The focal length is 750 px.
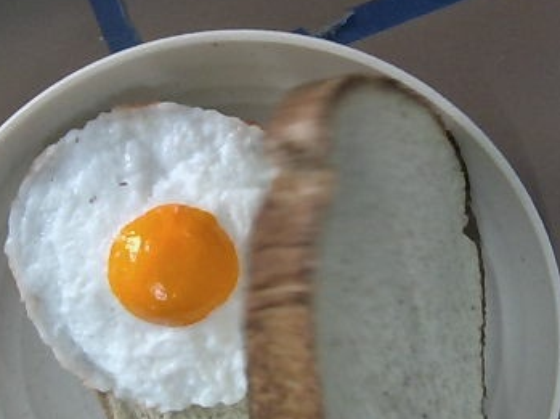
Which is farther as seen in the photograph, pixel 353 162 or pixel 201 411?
pixel 201 411

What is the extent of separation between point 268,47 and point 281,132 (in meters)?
0.059

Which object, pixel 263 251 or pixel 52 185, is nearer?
pixel 263 251

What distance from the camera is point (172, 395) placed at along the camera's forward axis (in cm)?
21.8

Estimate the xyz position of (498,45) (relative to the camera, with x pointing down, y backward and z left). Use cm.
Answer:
(-5.2, -24.1, -7.0)

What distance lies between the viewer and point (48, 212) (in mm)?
212

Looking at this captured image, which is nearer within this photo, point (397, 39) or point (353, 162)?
point (353, 162)

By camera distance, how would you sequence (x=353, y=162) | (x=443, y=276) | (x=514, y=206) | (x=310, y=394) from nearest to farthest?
1. (x=310, y=394)
2. (x=353, y=162)
3. (x=443, y=276)
4. (x=514, y=206)

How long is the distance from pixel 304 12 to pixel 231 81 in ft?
0.123

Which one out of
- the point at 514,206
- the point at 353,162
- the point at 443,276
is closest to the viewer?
the point at 353,162

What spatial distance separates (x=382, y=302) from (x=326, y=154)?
0.037m

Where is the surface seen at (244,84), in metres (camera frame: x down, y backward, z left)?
(-0.036, -0.217, 0.010)

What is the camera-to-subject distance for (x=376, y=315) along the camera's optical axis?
0.164m

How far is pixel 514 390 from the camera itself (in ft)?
0.776

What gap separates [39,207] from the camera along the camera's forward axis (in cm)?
21.2

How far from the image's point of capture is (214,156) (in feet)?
0.705

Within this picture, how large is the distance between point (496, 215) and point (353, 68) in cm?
6.6

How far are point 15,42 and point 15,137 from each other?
0.128 ft

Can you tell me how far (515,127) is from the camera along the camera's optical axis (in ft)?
0.803

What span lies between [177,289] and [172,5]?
0.089 m

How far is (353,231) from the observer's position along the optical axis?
162 mm

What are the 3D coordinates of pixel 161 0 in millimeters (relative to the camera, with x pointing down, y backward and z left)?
(-63, -231, 36)

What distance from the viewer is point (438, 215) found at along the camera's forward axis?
19.9 centimetres
